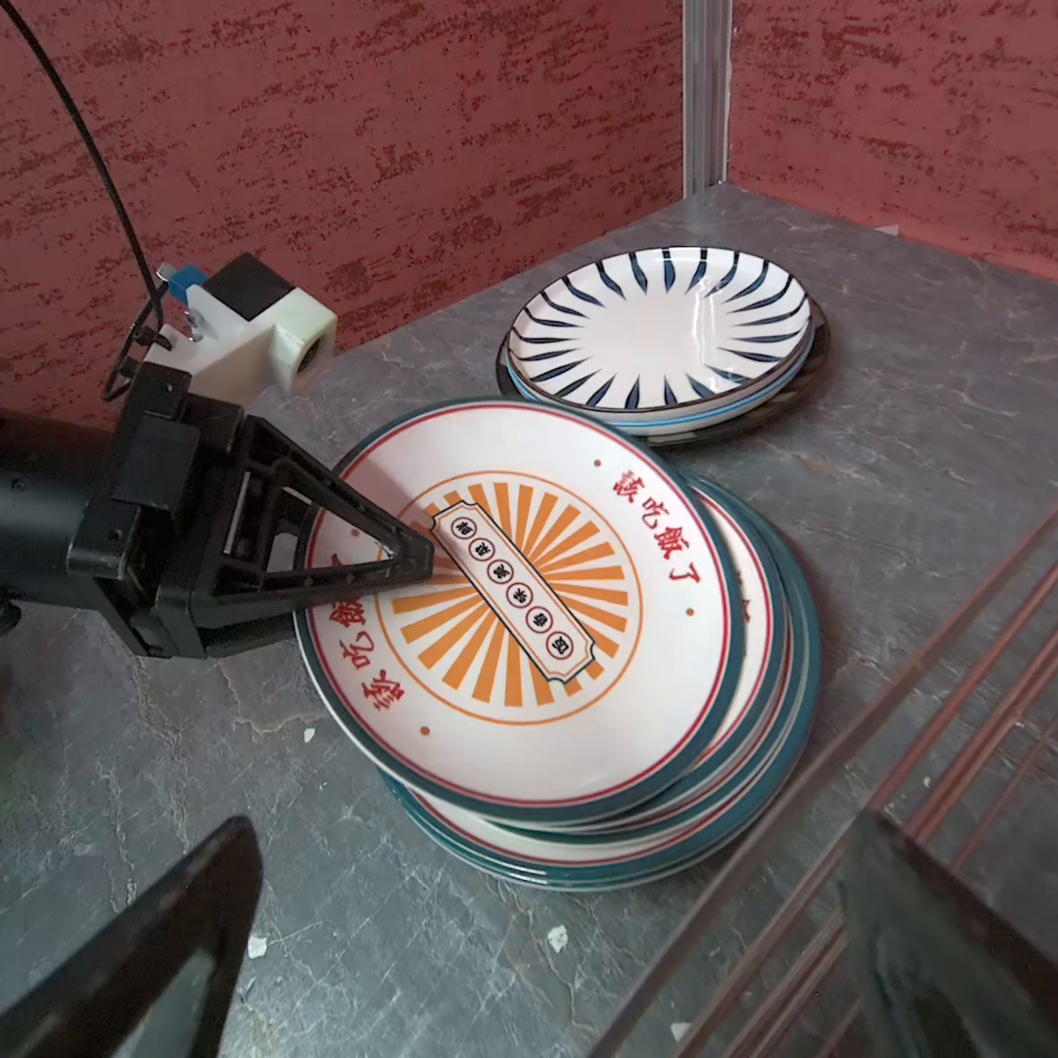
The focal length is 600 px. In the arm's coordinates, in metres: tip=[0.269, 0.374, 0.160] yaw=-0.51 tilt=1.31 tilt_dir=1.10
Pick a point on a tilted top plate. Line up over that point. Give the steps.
Tilted top plate: at (527, 659)
Going straight down, the gripper lands at: (616, 1035)
Offset right in the image ≈ -0.019 m
Offset up in the image ≈ 0.100 m
Image right, in the arm's axes = (cos(yaw), sin(yaw)) = (cos(-0.51), sin(-0.51)) = (0.873, -0.488)
Image up, in the arm's axes = (-sin(yaw), cos(yaw)) = (0.488, 0.873)
Move = offset right × image right + offset up × image up = -0.019 × (0.873, -0.488) + 0.100 × (0.488, 0.873) = (0.032, 0.097) m
Target = tip + move = (0.269, 0.374) + (0.032, 0.097) = (0.301, 0.471) m
Length of the move = √(0.032² + 0.097²) = 0.102 m
Lined up before the move (within 0.02 m)? 0.102 ≥ 0.02, so no
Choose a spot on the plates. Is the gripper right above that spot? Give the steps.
Plates: at (666, 343)
Going straight down, the gripper lands at: (616, 1035)
Offset right in the image ≈ 0.074 m
Offset up in the image ≈ 0.338 m
Image right, in the arm's axes = (cos(yaw), sin(yaw)) = (cos(-0.51), sin(-0.51)) = (0.873, -0.488)
Image up, in the arm's axes = (-sin(yaw), cos(yaw)) = (0.488, 0.873)
Move = offset right × image right + offset up × image up = 0.074 × (0.873, -0.488) + 0.338 × (0.488, 0.873) = (0.230, 0.259) m
Target = tip + move = (0.269, 0.374) + (0.230, 0.259) = (0.499, 0.633) m
Length of the move = √(0.230² + 0.259²) = 0.346 m
Lined up (within 0.02 m)? 0.346 ≥ 0.02, so no
